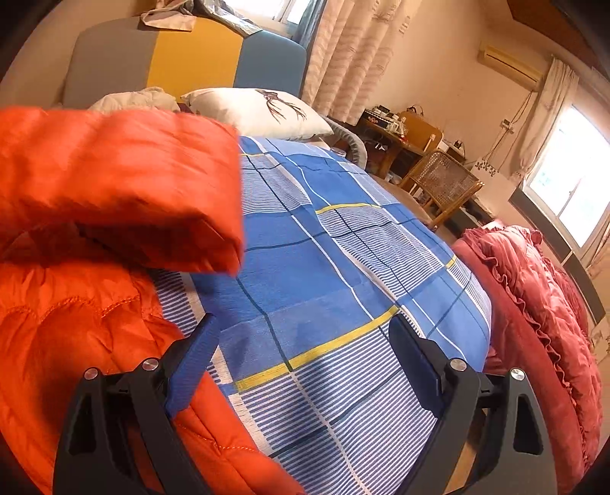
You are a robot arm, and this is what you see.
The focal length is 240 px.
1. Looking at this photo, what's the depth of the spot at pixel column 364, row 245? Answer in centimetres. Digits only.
25.6
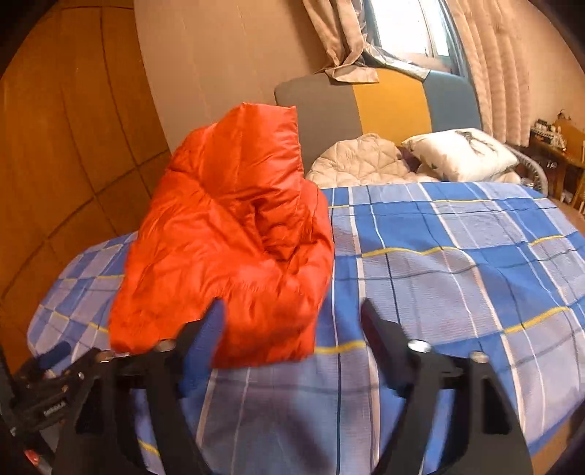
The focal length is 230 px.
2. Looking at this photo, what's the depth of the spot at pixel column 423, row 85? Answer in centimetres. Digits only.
73.6
